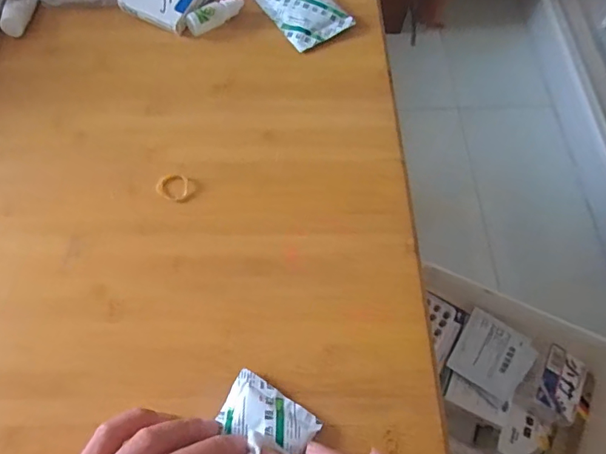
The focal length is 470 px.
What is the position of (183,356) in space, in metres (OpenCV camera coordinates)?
(-0.092, 0.099, 0.346)

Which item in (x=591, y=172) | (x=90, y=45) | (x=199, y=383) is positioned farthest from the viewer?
(x=591, y=172)

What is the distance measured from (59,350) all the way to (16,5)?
377 mm

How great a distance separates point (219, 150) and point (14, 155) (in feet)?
0.616

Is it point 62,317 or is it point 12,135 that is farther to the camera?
point 12,135

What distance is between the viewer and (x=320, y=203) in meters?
0.413

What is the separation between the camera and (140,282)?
0.367 meters

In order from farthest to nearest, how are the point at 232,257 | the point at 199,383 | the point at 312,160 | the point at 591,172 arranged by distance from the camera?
the point at 591,172 > the point at 312,160 > the point at 232,257 > the point at 199,383

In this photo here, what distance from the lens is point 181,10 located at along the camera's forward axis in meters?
0.489

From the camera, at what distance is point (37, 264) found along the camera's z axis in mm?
367

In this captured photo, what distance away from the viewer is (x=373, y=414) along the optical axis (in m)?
0.338

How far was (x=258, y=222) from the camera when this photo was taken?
0.402 meters

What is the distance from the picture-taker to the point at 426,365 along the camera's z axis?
35.7 centimetres

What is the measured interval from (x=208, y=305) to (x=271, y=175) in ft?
0.430

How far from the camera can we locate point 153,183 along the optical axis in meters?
0.409

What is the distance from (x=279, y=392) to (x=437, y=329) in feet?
0.971

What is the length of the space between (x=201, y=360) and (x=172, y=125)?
0.223m

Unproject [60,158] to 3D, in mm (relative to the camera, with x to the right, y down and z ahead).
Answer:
(-222, -62, 413)

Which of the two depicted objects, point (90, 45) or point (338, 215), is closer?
point (338, 215)

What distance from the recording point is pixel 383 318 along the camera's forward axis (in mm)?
371

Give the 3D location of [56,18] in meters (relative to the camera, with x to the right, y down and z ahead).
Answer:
(-0.266, -0.224, 0.495)

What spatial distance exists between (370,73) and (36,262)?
35.7 centimetres

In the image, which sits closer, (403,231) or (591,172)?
(403,231)
